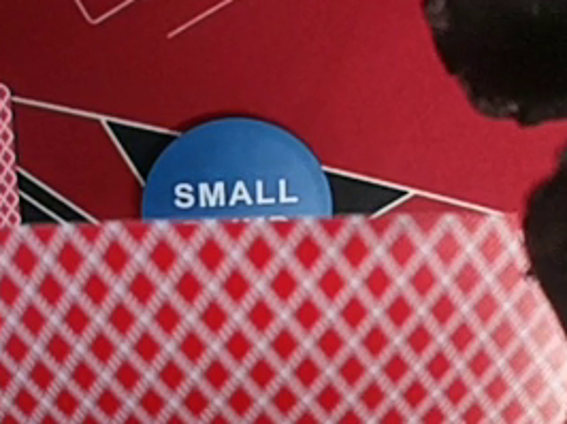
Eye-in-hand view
Operator: Find the real distance, not the image one, between the surface at 378,86 and the surface at 467,154. I need it in mm. Tell me briefly.
Robot: Straight line: 31 mm.
Operator: Please tell me the depth of the surface at 58,369 as seen from the camera. I need it in mm. Tell me briefly.
Robot: Depth: 60 mm.
Operator: Can you see whether the surface at 248,386 or the surface at 467,154 is farther from the camera? Tell me briefly.
Robot: The surface at 467,154 is farther.
Operator: depth check: the surface at 378,86 vs the surface at 273,239, which is farther
Tell me briefly.
Robot: The surface at 378,86 lies farther out.
Operator: The surface at 105,205 — depth? I need it in mm. Tell me briefly.
Robot: Approximately 182 mm.
Operator: Distance of the surface at 58,369 relative to the surface at 105,205? I need it in mm. Tell me briefly.
Robot: Somewhere around 126 mm.
Operator: How far would I have to move to get from the surface at 273,239 to the surface at 248,386 in a straight line? I need it in mm. Tell me briefly.
Robot: Just about 14 mm.
Operator: What is the depth value of the surface at 24,169? I need it in mm. Tell me briefly.
Robot: Close to 177 mm.
